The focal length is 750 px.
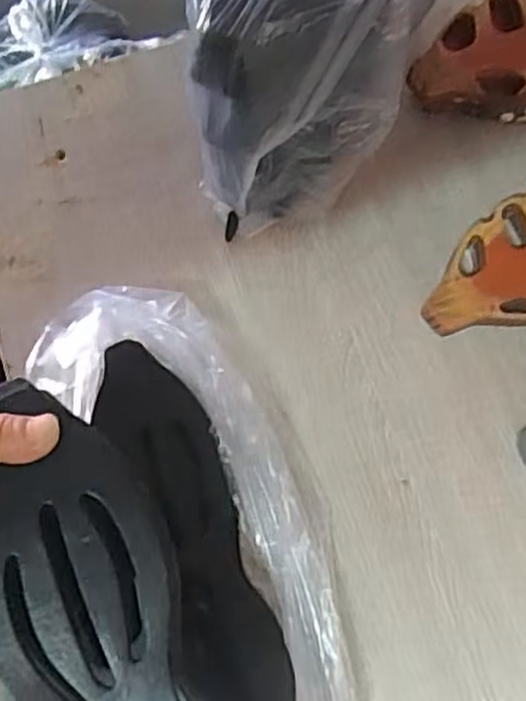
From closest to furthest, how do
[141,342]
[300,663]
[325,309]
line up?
[300,663] → [141,342] → [325,309]

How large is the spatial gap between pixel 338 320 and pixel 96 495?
30.4 cm

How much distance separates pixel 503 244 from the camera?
652 mm

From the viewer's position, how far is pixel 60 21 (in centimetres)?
129.6

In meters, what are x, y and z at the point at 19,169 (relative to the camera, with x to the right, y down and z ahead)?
(-0.223, -0.167, 0.660)

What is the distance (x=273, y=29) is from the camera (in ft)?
1.393

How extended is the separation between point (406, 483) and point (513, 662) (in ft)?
0.476

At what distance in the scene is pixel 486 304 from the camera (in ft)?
2.047

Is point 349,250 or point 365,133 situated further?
point 349,250

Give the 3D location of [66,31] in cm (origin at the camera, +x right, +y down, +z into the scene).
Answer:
(-35.0, -57.0, 127.7)

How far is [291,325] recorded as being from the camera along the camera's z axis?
63.4 cm

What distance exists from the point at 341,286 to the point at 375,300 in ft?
0.102

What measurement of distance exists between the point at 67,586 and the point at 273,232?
36.9 cm

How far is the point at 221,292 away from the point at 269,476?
17.4cm

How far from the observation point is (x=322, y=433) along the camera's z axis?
2.013 ft

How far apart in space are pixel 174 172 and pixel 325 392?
24.2 cm

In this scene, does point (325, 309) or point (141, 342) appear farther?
point (325, 309)

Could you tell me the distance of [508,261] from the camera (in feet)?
2.119

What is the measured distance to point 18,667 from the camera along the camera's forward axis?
0.370 meters

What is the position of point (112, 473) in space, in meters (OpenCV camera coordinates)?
(-0.083, 0.067, 0.407)

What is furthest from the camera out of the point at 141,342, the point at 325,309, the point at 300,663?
the point at 325,309

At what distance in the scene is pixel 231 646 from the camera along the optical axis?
0.526 metres
